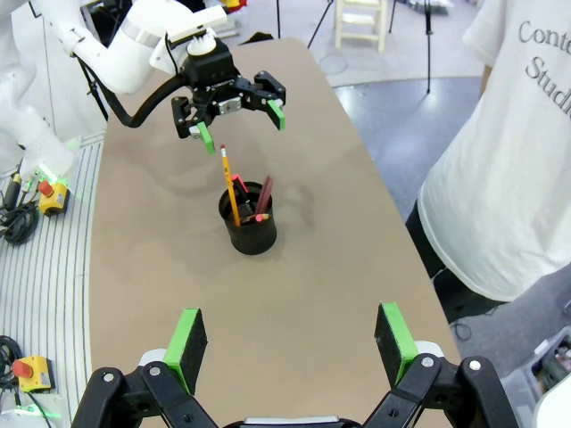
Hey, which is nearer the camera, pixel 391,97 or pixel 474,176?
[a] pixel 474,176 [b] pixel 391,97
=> [a]
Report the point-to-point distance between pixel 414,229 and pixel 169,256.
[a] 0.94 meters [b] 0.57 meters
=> [b]
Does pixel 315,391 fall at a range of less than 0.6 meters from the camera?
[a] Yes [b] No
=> [a]
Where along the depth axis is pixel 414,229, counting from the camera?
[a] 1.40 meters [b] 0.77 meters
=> [b]
